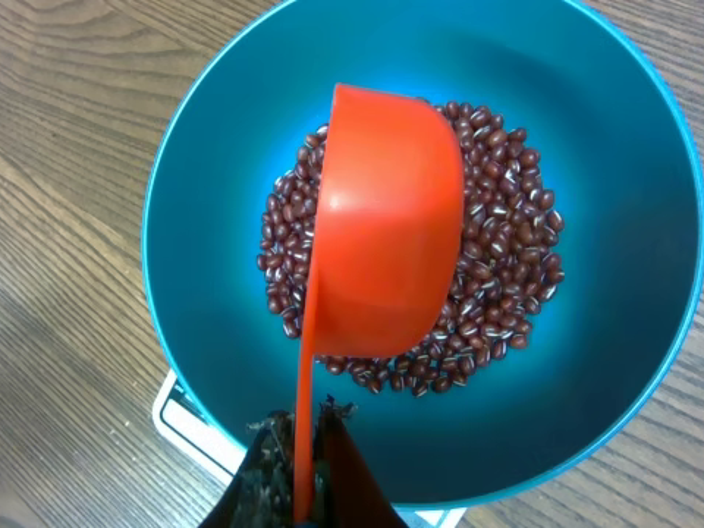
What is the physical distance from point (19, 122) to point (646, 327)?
363mm

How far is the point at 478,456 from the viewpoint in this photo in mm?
149

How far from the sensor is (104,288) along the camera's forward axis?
0.896ft

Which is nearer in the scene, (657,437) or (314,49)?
(314,49)

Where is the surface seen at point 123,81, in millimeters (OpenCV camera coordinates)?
(-145, -116, 290)

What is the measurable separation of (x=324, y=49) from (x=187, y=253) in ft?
0.305

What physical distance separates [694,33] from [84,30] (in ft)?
1.141

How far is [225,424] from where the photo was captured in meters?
0.145

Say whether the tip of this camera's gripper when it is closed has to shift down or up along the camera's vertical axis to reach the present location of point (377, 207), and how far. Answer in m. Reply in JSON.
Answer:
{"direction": "up", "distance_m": 0.046}

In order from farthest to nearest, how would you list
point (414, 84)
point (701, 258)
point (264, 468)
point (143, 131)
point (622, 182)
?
point (143, 131) > point (414, 84) > point (622, 182) > point (701, 258) > point (264, 468)

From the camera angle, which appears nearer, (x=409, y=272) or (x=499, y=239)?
(x=409, y=272)

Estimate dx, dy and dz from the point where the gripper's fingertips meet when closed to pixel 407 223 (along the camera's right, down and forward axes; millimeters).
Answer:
(19, -43, 5)

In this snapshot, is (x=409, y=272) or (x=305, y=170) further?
(x=305, y=170)

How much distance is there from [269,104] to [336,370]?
11.1 cm

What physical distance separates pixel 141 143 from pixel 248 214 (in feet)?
0.410

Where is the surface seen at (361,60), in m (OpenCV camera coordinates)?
(0.004, -0.080, 0.188)

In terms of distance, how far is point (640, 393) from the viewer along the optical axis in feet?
0.410

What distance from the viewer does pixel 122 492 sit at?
0.837ft

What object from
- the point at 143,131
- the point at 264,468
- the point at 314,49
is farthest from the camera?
the point at 143,131

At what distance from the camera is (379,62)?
0.624 feet

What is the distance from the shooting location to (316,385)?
0.636 feet

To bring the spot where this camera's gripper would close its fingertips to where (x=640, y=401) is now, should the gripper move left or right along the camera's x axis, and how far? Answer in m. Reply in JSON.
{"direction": "right", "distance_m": 0.080}

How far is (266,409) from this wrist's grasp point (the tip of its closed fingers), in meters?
0.077

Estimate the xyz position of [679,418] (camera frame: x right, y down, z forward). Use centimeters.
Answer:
(14.0, 6.6, 21.5)

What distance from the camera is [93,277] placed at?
0.904ft

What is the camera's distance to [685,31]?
23.4 centimetres

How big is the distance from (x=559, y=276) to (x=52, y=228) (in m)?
0.286
